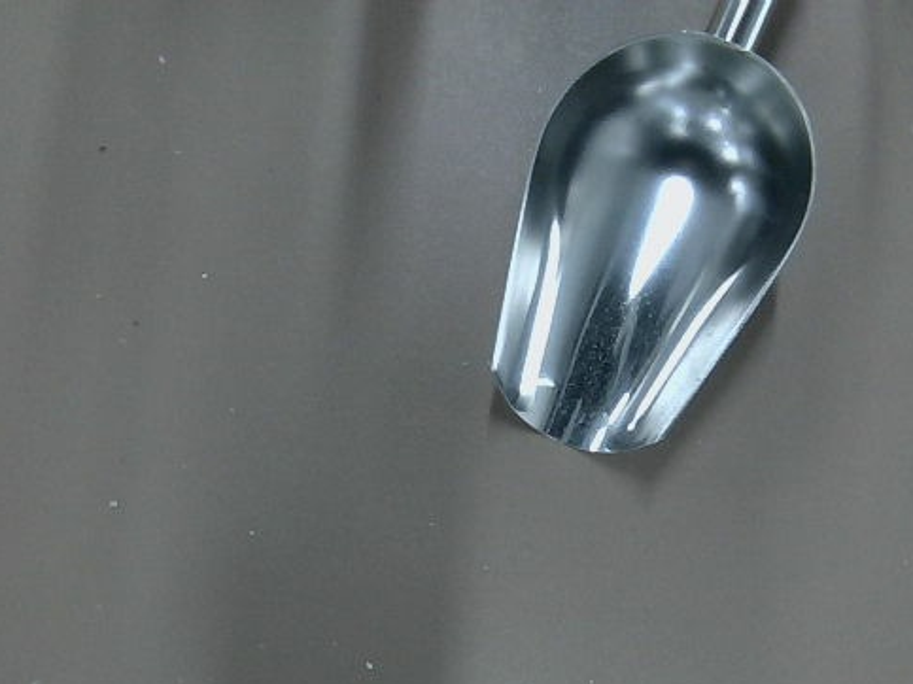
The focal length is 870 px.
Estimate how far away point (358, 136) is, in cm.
34.2
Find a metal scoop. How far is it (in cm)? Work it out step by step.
Pixel: (675, 169)
Edge pixels: (529, 185), (786, 255)
Size in the image = √((786 - 529)² + (255 - 185)²) = 266 px
Real size ≈ 9.2 cm
Depth = focal length × real size / size in the image = 870 × 9.2 / 266 = 30.1 cm
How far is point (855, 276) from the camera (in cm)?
33.1
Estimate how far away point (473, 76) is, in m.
0.343
